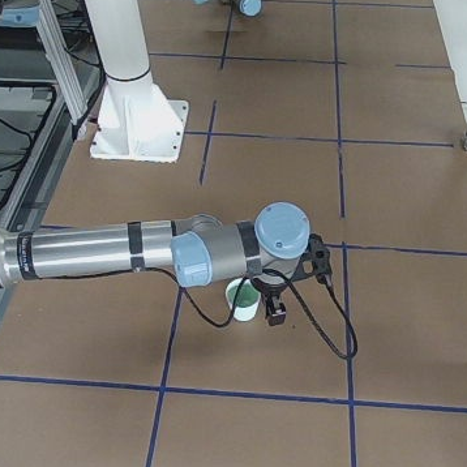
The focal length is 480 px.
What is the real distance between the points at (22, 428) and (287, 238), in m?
0.718
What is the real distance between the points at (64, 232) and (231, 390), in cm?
48.8
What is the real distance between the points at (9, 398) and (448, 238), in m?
1.105
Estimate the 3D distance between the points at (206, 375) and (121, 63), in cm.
80.7
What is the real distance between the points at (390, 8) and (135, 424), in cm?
179.8
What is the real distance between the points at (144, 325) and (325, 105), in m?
0.930
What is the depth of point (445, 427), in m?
0.978
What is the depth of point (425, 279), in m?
1.185
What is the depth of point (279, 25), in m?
1.847
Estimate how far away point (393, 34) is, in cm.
180.6
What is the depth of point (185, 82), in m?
1.630
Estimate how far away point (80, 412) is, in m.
0.994
